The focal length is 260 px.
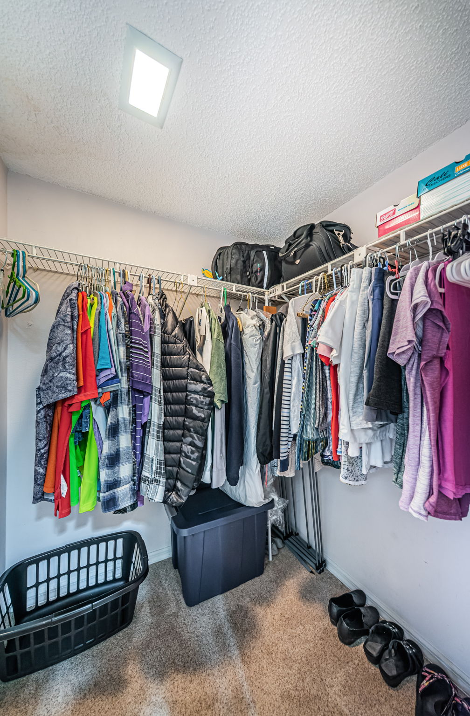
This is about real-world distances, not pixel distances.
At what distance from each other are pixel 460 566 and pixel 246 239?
93.7 inches

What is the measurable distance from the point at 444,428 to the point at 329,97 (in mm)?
1364

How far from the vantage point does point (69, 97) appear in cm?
107

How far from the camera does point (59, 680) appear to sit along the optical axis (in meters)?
1.12

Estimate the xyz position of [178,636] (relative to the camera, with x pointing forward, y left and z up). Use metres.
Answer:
(1.31, 0.29, -1.42)

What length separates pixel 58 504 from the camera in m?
1.19

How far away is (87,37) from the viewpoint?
2.84 feet

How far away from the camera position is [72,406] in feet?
3.64

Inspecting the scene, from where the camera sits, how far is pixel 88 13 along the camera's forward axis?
0.80 meters

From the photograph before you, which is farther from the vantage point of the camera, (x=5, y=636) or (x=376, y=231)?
(x=376, y=231)

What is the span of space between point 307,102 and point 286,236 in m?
1.10

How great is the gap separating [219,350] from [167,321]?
320 millimetres

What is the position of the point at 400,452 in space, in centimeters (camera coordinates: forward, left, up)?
(96, -61, -35)

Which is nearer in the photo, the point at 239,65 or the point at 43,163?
the point at 239,65

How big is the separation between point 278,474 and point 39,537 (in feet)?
4.72

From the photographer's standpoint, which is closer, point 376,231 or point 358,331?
point 358,331

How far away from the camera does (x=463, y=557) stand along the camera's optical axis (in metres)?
1.11

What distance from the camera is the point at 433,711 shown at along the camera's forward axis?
38.1 inches

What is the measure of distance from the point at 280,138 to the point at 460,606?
7.53 feet

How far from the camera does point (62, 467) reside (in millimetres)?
1174

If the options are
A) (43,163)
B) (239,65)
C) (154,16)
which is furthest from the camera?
(43,163)

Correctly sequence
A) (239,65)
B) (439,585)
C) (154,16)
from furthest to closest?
(439,585) > (239,65) > (154,16)

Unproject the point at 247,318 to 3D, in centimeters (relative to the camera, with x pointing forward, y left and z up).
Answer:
(162, -8, 25)
